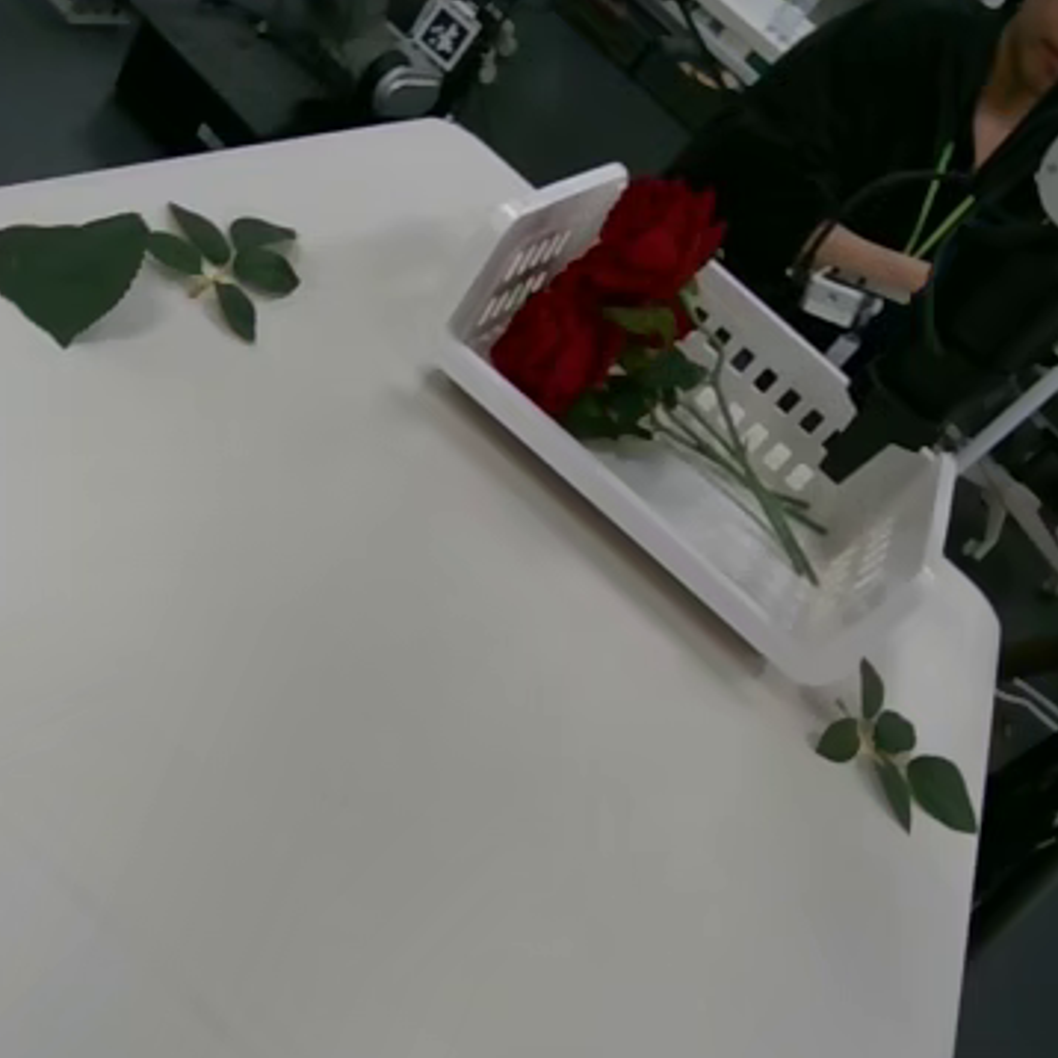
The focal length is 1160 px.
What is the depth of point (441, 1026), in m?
0.463
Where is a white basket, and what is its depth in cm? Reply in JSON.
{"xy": [778, 400], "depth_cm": 93.4}
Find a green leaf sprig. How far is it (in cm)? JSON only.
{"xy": [252, 255], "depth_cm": 75.0}
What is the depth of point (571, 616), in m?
0.699
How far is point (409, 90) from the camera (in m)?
2.358
